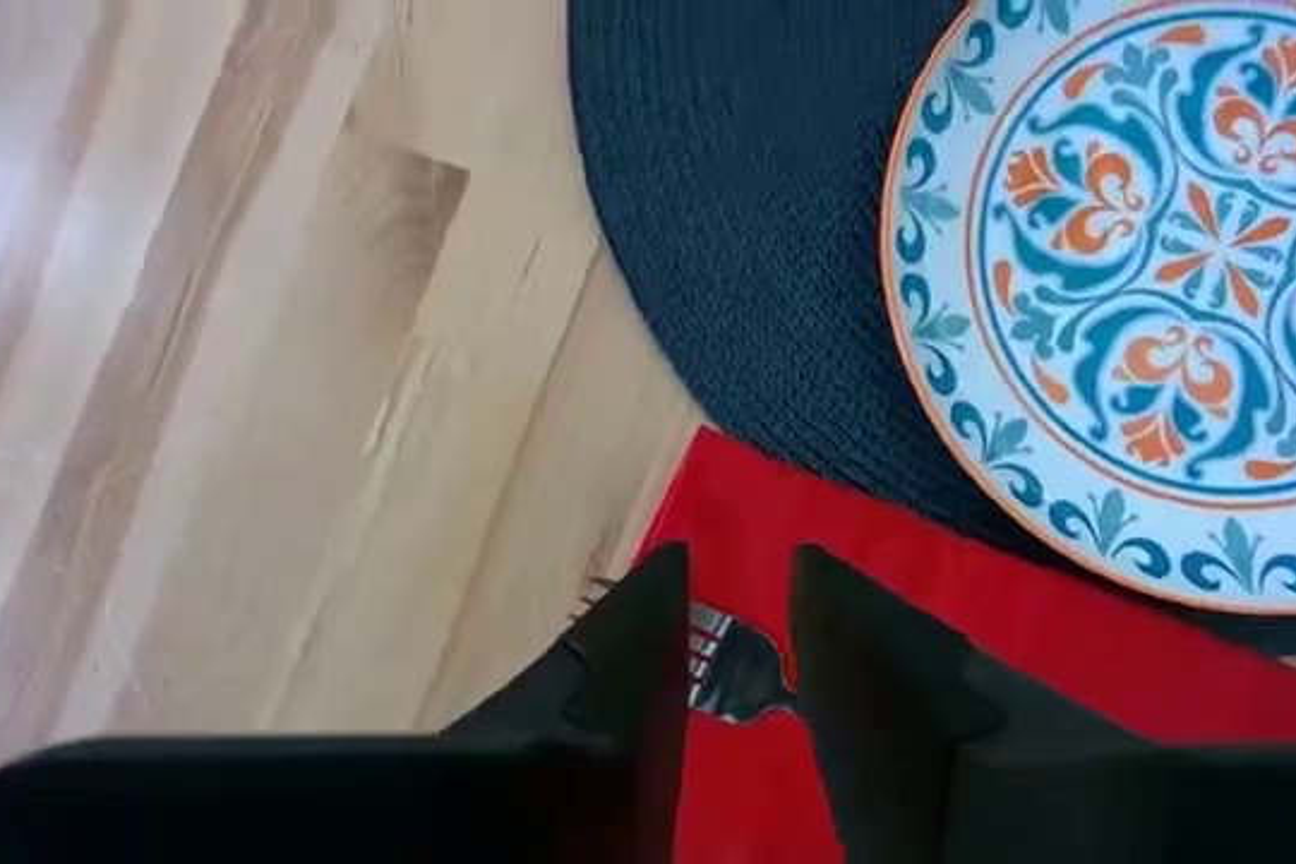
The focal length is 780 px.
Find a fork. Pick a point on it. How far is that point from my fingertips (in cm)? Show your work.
Where the fingertips would meet: pixel (741, 577), depth ≈ 11.0 cm
Fork: pixel (723, 666), depth ≈ 22.6 cm
Ahead = object depth - fingertip depth = 22.6 - 11.0 = 11.6 cm
Right of the fingertips ≈ 0.6 cm
Down from the fingertips ≈ 4.6 cm
Distance = √(ahead² + right² + down²) = √(11.6² + 0.6² + 4.6²) = 12.5 cm
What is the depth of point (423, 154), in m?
0.249
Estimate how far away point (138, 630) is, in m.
0.241
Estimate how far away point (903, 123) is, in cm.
22.0
